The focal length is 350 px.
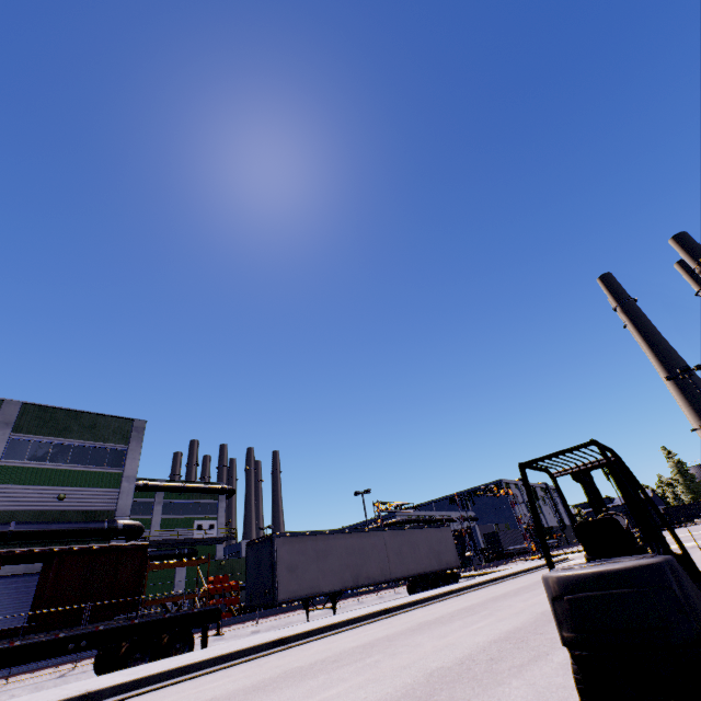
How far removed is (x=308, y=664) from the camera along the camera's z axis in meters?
7.76

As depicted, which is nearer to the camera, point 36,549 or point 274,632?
point 274,632

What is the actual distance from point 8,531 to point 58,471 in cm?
463

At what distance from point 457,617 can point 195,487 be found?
136 ft

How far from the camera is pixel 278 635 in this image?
37.2 feet

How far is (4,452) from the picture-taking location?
74.9 feet

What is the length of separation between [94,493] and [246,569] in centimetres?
1519

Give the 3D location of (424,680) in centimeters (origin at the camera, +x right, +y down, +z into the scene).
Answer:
(109, 488, 518)

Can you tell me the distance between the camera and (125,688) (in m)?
7.89

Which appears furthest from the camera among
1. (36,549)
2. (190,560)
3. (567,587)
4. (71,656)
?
(190,560)

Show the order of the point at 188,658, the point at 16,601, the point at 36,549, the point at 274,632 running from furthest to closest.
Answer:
the point at 16,601, the point at 36,549, the point at 274,632, the point at 188,658

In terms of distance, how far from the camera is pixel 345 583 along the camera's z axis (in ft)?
59.1

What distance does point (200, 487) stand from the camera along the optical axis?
44.5 meters

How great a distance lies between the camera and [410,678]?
5.41 metres

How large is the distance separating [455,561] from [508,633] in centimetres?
2009

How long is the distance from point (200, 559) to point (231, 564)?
1111 centimetres

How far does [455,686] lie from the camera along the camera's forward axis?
15.5ft

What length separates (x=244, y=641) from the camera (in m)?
11.5

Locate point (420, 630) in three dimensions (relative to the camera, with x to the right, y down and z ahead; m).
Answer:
(1.87, 7.54, 9.44)

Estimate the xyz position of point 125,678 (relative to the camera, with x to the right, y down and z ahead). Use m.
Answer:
(-5.40, 7.87, 8.41)

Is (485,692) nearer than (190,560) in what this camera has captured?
Yes

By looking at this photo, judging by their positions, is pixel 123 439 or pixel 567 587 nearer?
pixel 567 587

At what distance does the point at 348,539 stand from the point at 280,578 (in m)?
4.71
